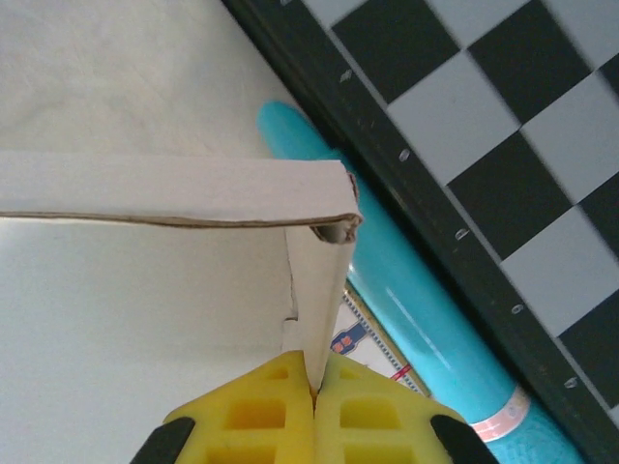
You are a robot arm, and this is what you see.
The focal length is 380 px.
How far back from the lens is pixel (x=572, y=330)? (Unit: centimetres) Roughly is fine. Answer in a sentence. Pixel (x=572, y=330) sits 16 centimetres from the camera.
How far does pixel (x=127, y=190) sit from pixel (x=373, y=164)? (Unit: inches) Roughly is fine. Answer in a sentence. The direct distance between pixel (x=373, y=164) and pixel (x=127, y=190) works out to 4 inches.
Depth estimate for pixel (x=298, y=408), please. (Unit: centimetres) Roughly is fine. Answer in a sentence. From the lens, pixel (x=298, y=408) is about 7 centimetres away.
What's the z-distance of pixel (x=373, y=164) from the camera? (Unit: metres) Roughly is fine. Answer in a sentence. Seen from the camera, pixel (x=373, y=164) lies at a depth of 0.16 metres.
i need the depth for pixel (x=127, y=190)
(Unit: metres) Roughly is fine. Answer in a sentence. Along the camera's viewing axis, pixel (x=127, y=190) is 0.06 metres out.
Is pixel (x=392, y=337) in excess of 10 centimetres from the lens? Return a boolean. True
